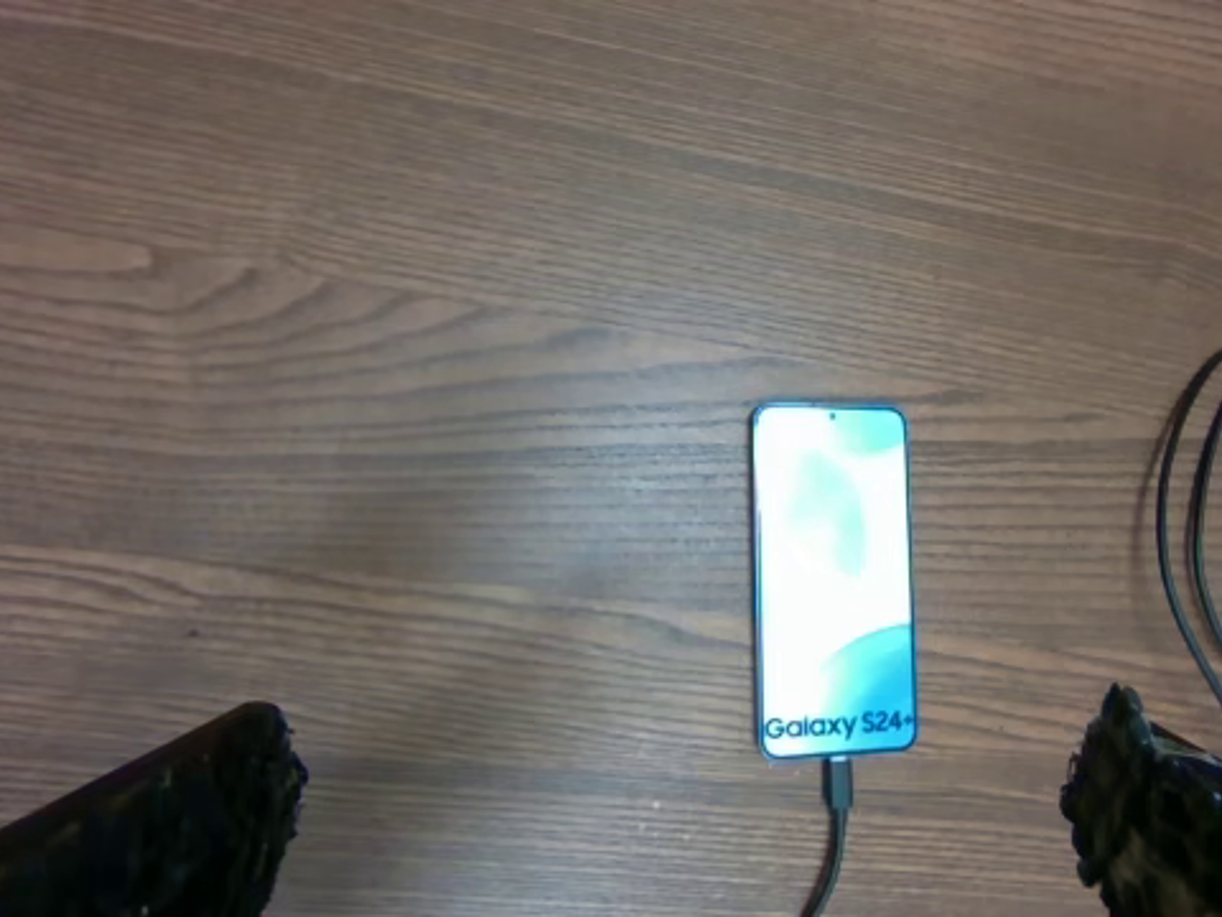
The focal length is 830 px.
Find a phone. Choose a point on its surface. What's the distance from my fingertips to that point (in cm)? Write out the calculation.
Where the fingertips would meet: at (691, 753), depth ≈ 9.5 cm
Phone: at (836, 650), depth ≈ 37.1 cm
Forward = object depth − fingertip depth = 37.1 − 9.5 = 27.6 cm
Right of the fingertips ≈ 6.2 cm
Down from the fingertips ≈ 5.2 cm
Total distance = √(forward² + right² + down²) = √(27.6² + 6.2² + 5.2²) = 28.8 cm
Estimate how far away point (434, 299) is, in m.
0.355
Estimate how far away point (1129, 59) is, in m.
0.454
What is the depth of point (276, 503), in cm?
33.3
